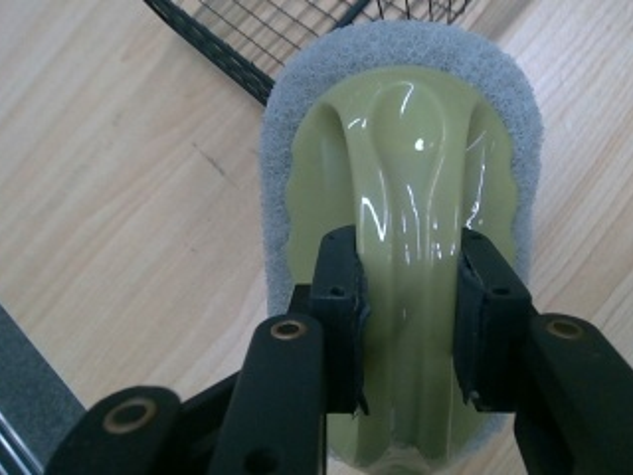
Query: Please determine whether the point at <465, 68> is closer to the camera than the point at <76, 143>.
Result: yes
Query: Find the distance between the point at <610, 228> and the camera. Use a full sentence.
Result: The distance from the camera to the point at <610, 228> is 7.2 inches.
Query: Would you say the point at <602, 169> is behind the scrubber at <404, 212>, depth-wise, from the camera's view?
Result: yes
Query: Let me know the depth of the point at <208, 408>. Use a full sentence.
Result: As far as I can tell, the point at <208, 408> is 2.7 inches from the camera.
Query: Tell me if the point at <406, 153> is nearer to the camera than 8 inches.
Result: yes
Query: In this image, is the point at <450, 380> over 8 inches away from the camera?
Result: no
